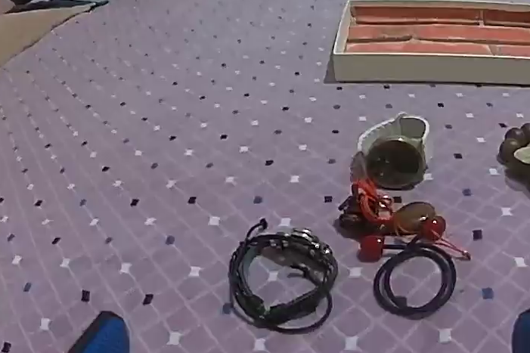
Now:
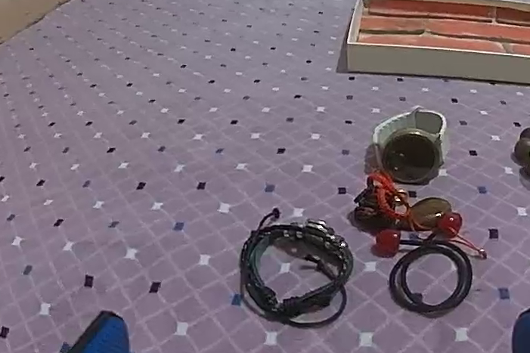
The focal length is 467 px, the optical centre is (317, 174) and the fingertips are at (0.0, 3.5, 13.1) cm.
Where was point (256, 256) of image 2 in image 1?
[244, 265]
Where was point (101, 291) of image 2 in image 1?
[98, 305]
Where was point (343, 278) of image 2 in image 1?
[329, 284]
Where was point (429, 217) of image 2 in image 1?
[413, 221]
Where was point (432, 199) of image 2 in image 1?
[417, 204]
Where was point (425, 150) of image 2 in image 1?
[409, 155]
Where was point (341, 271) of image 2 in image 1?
[326, 277]
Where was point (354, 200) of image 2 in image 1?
[339, 208]
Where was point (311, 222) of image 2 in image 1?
[296, 231]
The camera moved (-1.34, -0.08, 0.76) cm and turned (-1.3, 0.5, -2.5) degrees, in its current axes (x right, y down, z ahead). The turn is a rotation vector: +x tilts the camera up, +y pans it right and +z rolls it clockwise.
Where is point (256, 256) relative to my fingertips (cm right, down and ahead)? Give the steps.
Match in image 1: (244, 265)
Lens distortion: small
Without the rotation = (244, 265) rotated by (1.3, -0.5, 2.5) degrees = (236, 251)
Shift in x = 236 - 256 = -20 px
Pixels from centre = 236 - 317 = -81 px
Depth = (focal length · move right - pixels from centre · move ahead) / shift = (467 · (-1.34) - (-81) · 0.76) / (-20) = (-625.78 - (-61.56)) / (-20) = -564.22 / (-20) = 28.2 cm
Right of the camera = (x - centre x) · depth / focal length = (256 - 317) · 28.2 / 467 = -3.7 cm
Down from the camera = (y - centre y) · depth / focal length = (256 - 174) · 28.2 / 467 = 5.0 cm
Offset = (right, down, depth) - fingertips = (-3.7, 5.0, 28.2) - (0.0, 3.5, 13.1) = (-3.7, 1.5, 15.1) cm
Between the fingers? no
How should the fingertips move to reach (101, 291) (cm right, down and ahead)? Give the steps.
Match in image 1: (98, 305)
Lens distortion: too large to triangulate
Depth by eye ≈ 26.8 cm
Right of the camera ≈ -13.7 cm
Down from the camera ≈ 7.4 cm
Offset = (right, down, depth) - fingertips = (-13.7, 7.4, 26.8) - (0.0, 3.5, 13.1) = (-13.7, 3.9, 13.7) cm
Between the fingers? no
